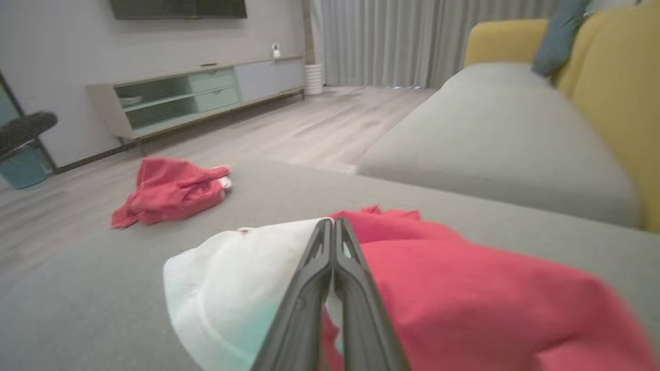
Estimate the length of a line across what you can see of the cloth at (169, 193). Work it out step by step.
Physical span ≈ 9.5 cm
Edge pixels: (165, 157), (173, 219)
Apparent span = √((173 - 165)² + (219 - 157)²) = 63 px
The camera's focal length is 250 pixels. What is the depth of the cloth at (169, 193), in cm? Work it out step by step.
Depth = focal length × physical span / apparent span = 250 × 9.5 / 63 = 37.7 cm
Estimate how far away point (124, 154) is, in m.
1.904
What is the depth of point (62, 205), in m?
1.290
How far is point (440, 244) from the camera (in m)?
0.168
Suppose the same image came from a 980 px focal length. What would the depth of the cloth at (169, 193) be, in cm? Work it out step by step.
Depth = focal length × physical span / apparent span = 980 × 9.5 / 63 = 147.8 cm
